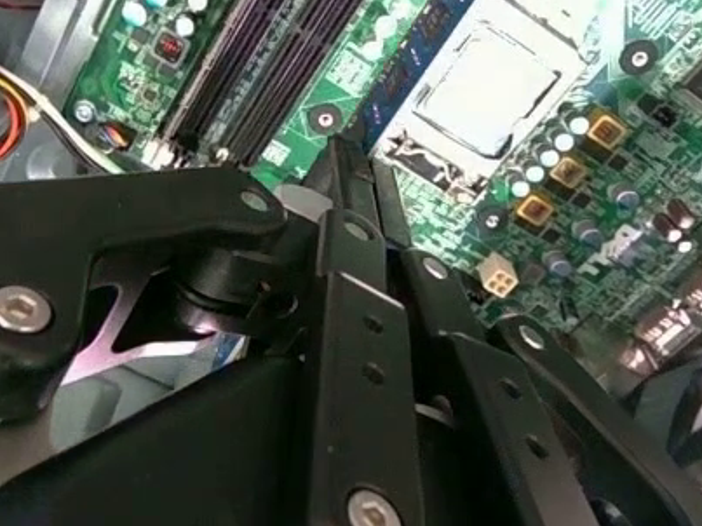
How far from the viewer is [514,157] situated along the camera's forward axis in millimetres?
250

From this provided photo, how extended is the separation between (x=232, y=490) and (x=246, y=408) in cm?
1.2

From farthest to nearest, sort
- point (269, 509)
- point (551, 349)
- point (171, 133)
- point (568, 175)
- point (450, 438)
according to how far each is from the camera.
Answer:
point (568, 175) > point (171, 133) > point (551, 349) > point (450, 438) > point (269, 509)

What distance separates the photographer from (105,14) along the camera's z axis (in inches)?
8.90

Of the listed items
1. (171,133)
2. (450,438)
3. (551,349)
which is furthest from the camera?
(171,133)

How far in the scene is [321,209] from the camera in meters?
0.14

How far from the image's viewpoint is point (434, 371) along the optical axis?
0.351 feet

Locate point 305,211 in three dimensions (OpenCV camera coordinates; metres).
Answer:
(-0.009, -0.010, 0.137)

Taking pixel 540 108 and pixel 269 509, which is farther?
pixel 540 108

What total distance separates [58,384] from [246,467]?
0.02m

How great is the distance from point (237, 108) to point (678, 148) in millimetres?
157

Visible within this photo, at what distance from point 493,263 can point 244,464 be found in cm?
20.7

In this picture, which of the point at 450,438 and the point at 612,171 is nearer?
the point at 450,438

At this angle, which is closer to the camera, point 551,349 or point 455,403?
point 455,403

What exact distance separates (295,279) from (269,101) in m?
0.13

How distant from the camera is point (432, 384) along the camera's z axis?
0.11m

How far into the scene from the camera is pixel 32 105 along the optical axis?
0.22m

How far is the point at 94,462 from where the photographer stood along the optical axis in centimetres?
6.5

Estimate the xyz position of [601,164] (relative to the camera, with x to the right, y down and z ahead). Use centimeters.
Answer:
(9.0, -3.6, 25.5)

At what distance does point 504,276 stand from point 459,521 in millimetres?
193

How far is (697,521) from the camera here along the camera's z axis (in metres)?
0.10

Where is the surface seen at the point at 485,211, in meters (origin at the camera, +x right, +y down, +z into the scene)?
(0.050, -0.020, 0.264)

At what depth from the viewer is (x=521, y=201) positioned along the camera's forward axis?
0.840ft
